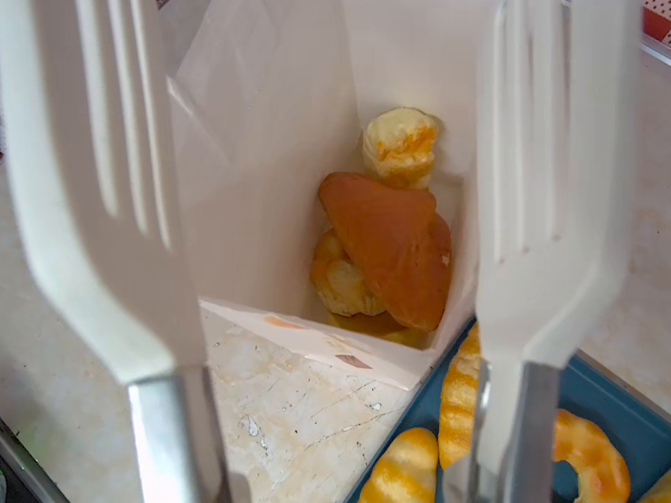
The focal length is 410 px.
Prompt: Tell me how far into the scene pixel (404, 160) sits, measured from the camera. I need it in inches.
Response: 13.1

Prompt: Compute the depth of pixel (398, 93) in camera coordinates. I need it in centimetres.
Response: 32.2

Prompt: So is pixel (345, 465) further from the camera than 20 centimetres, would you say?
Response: yes

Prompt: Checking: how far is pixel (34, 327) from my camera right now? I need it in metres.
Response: 0.439

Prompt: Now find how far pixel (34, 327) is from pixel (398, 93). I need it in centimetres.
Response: 42.2

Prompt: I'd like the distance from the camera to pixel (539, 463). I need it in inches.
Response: 2.3

